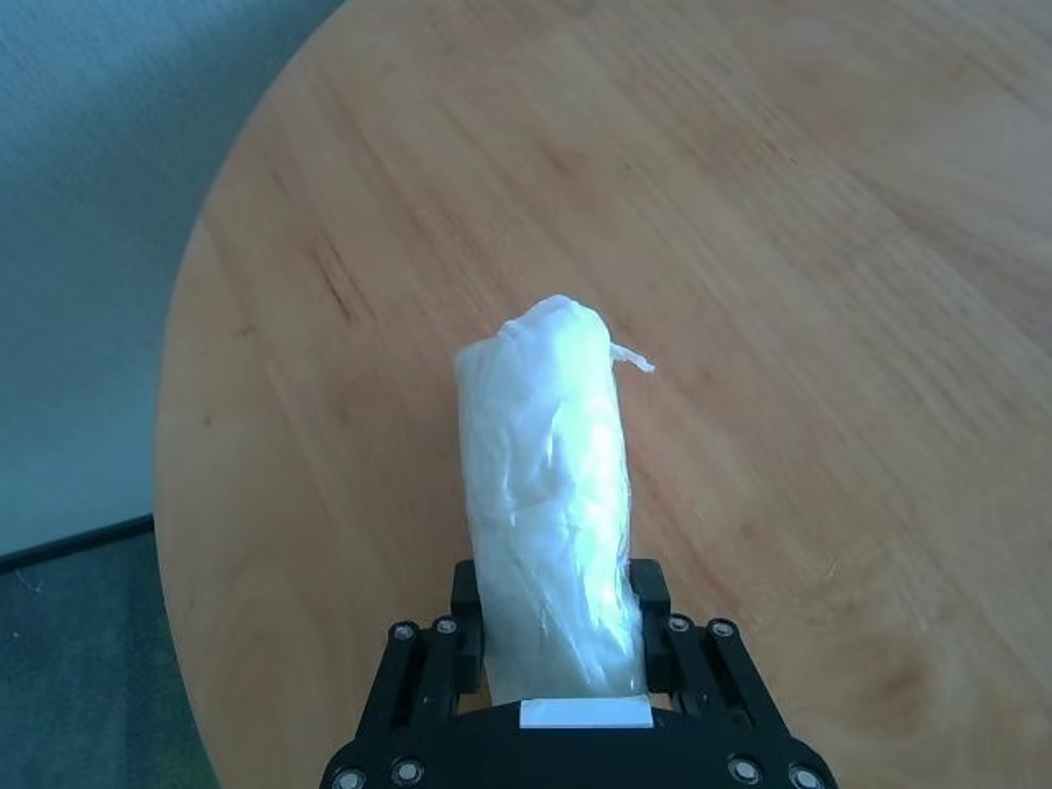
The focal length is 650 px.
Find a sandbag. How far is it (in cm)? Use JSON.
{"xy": [551, 477], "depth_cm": 15.5}
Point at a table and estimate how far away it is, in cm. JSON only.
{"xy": [822, 247], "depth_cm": 23.2}
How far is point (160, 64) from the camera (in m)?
0.392
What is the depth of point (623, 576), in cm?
15.2
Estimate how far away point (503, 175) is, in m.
0.260
